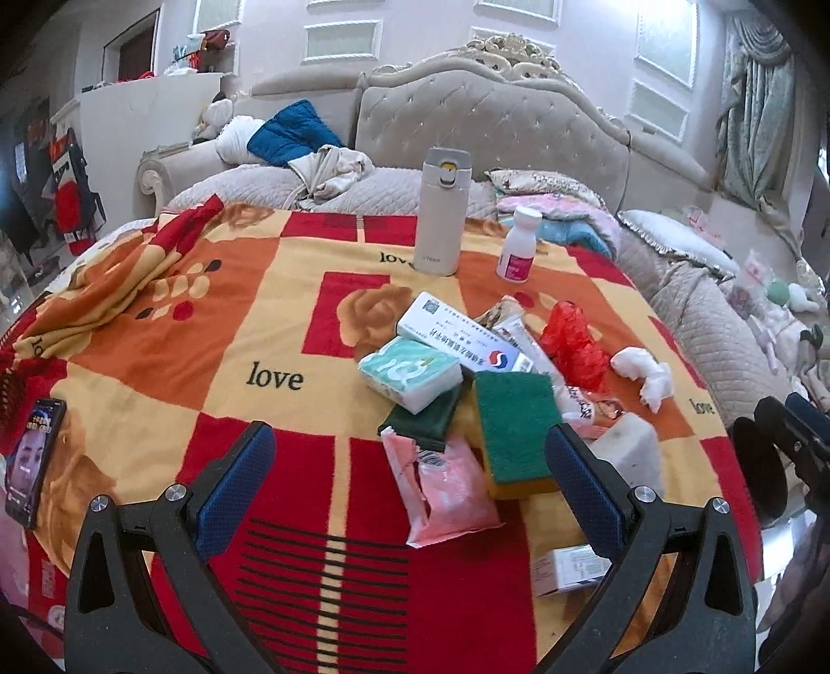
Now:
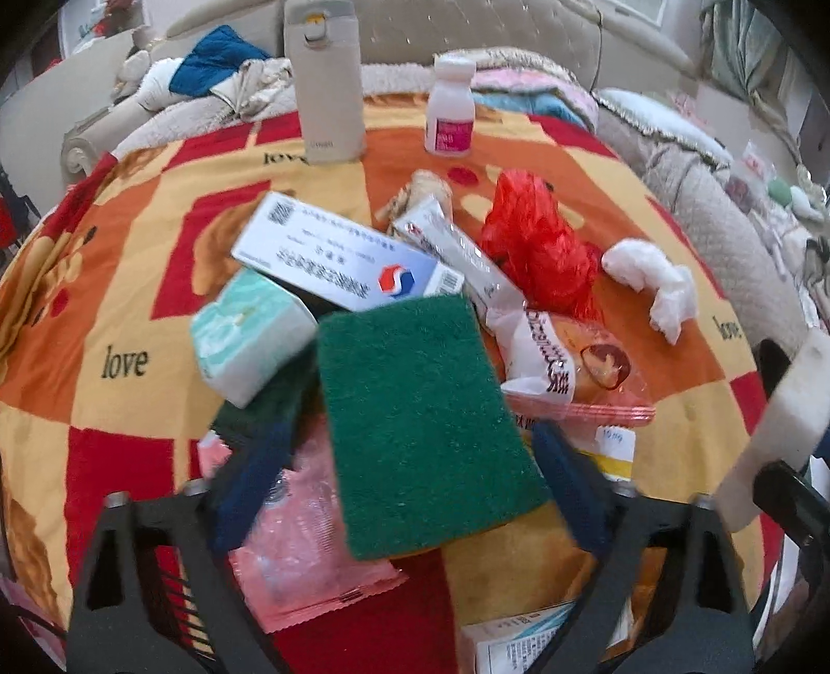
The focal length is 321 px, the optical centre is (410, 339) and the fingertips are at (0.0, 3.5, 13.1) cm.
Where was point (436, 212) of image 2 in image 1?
[519, 324]
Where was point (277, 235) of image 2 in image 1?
[430, 320]
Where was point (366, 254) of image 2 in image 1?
[482, 341]
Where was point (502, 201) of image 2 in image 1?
[555, 321]
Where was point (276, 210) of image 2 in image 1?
[428, 304]
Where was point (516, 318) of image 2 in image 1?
[561, 387]
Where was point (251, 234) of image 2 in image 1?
[411, 315]
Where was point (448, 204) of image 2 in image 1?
[523, 320]
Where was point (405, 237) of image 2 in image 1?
[500, 335]
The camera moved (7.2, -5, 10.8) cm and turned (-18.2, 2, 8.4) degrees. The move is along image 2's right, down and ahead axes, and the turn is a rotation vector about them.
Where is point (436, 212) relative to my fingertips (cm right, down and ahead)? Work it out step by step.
Match in image 1: (519, 324)
Lens distortion: too large to triangulate
Depth by eye ≈ 17.9 cm
Right of the camera ≈ 1.5 cm
Down from the camera ≈ -7.5 cm
Offset = (right, down, depth) - fingertips = (1.5, -7.5, 17.9) - (0.0, 3.5, 13.1) = (1.5, -11.0, 4.8) cm
Is that point where the fingertips would close? no
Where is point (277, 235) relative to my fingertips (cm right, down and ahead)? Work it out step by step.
Match in image 1: (430, 320)
Lens distortion: too large to triangulate
Depth by eye ≈ 15.9 cm
Right of the camera ≈ -7.3 cm
Down from the camera ≈ -5.7 cm
Offset = (right, down, depth) - fingertips = (-7.3, -5.7, 15.9) - (0.0, 3.5, 13.1) = (-7.3, -9.2, 2.8) cm
Is that point where the fingertips would close? no
